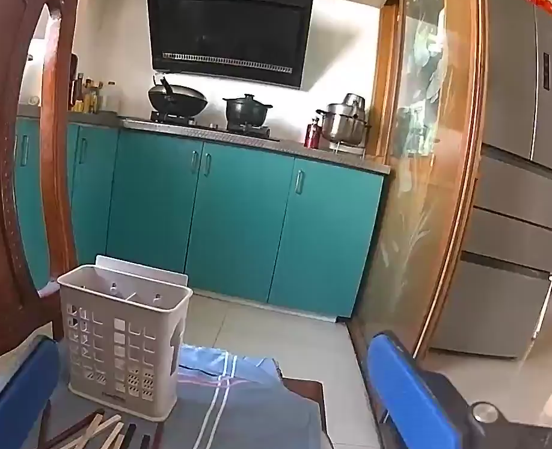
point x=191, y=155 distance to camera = 158.2 centimeters.
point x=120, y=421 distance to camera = 34.0 centimeters.
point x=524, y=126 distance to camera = 137.0 centimeters.
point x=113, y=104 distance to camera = 196.8 centimeters.
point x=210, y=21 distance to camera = 171.8 centimeters.
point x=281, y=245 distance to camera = 165.1 centimeters.
